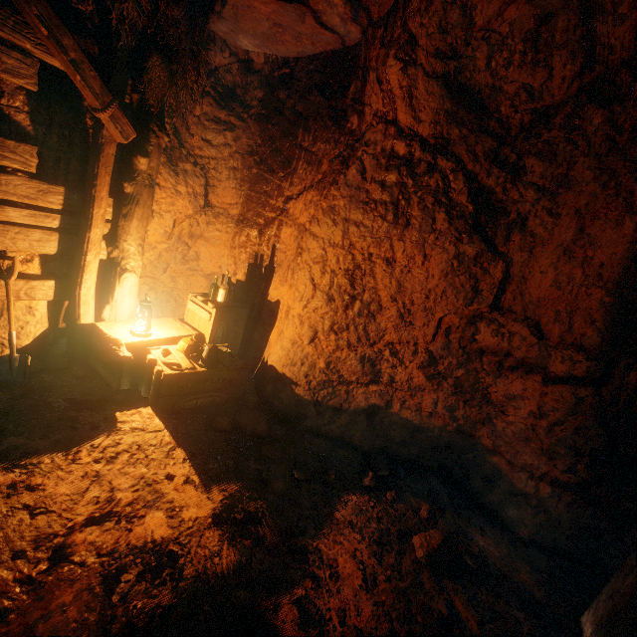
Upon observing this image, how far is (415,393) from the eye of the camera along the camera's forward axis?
385cm

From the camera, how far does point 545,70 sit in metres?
2.68

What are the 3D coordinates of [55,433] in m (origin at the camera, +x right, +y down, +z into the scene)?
(-2.27, 0.99, 2.75)

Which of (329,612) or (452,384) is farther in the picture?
(452,384)

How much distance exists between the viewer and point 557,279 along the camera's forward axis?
289 cm

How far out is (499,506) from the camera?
3.60 m

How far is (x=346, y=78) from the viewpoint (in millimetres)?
3932

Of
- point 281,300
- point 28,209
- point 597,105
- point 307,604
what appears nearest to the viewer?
point 307,604

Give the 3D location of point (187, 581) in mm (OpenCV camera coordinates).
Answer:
(-821, 1652, 1998)

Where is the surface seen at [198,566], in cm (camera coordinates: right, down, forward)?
(-79, 164, 210)

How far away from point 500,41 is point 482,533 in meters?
4.74

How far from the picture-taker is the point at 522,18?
259 cm

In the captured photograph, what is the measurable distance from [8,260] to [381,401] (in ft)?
14.1

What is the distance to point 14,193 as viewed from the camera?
3.05m

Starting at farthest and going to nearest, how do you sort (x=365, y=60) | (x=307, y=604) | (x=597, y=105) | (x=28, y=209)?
(x=365, y=60), (x=28, y=209), (x=597, y=105), (x=307, y=604)

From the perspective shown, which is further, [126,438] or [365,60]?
[365,60]

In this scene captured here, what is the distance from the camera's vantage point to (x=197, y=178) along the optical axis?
480cm

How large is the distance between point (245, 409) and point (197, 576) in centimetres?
205

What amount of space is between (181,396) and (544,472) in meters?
3.94

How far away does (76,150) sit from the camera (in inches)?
135

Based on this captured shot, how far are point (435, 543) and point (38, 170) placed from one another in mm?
5339

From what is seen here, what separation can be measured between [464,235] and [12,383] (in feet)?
15.9
